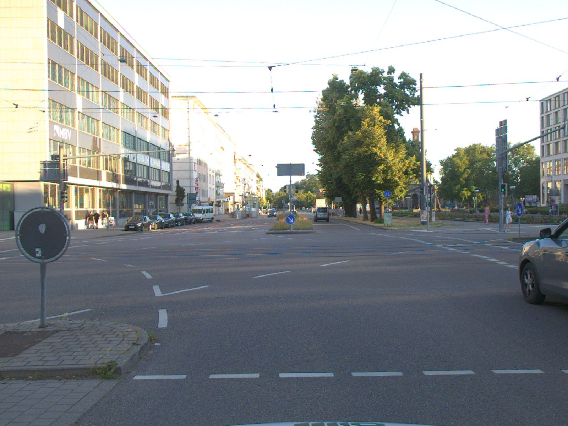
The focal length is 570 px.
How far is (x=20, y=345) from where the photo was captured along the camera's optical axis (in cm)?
646

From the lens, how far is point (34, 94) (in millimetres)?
48857

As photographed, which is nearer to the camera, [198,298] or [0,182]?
[198,298]

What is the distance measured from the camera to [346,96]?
62.1m

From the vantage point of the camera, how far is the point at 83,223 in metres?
59.1

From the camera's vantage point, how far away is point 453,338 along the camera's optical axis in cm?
688

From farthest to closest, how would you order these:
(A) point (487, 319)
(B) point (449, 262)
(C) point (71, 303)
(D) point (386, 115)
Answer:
(D) point (386, 115), (B) point (449, 262), (C) point (71, 303), (A) point (487, 319)

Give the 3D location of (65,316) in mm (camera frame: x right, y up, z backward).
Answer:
(-3003, -1356, -8047)

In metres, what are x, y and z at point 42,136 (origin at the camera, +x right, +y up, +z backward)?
(-20.21, 6.13, -48.86)

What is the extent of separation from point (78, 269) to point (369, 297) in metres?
8.91

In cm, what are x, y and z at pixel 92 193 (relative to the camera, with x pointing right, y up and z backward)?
(-2020, 199, -6136)

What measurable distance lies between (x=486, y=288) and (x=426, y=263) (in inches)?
167

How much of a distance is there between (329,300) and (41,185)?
45001mm

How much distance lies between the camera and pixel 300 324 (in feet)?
26.1

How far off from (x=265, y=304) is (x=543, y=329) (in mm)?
4296

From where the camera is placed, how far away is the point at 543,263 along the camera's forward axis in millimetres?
9132

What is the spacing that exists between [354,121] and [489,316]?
184 ft

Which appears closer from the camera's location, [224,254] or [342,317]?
[342,317]

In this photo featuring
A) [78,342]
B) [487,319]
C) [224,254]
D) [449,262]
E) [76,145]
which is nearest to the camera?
[78,342]

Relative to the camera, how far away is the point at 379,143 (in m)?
53.4

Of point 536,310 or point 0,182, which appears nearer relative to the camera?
point 536,310

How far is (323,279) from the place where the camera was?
1268cm

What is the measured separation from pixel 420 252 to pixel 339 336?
1188 centimetres
